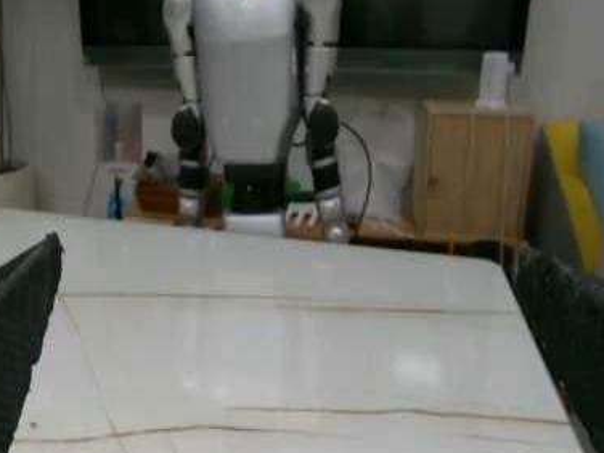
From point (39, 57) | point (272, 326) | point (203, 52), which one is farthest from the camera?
point (39, 57)

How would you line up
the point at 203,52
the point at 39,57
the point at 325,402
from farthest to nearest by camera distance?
1. the point at 39,57
2. the point at 203,52
3. the point at 325,402

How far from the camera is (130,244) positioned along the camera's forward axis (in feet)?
2.891

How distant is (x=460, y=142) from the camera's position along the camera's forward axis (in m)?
2.092

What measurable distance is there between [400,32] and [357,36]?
0.169 meters

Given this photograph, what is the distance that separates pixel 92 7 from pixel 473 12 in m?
1.650

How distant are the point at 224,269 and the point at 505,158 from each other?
5.160 feet

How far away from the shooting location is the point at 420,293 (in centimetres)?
77.0

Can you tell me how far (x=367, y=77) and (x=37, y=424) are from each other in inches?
79.69

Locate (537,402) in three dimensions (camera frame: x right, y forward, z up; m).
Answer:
(0.241, 0.572, -0.137)

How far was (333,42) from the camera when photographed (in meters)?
0.990

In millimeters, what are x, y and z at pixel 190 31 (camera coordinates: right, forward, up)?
(-222, 1014, 290)

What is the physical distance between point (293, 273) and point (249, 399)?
285 millimetres

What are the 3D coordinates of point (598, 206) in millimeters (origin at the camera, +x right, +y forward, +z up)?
(995, 1918, 50)

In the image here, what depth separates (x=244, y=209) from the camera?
1.021 metres

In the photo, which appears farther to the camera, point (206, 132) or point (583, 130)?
point (583, 130)

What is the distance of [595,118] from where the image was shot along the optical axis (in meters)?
2.250

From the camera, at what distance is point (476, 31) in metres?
2.147

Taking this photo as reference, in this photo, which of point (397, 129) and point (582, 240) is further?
point (397, 129)

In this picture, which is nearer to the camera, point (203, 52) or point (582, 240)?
point (203, 52)

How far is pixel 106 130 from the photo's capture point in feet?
6.697

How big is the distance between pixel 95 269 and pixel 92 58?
1.835 metres

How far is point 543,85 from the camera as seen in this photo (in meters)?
2.251
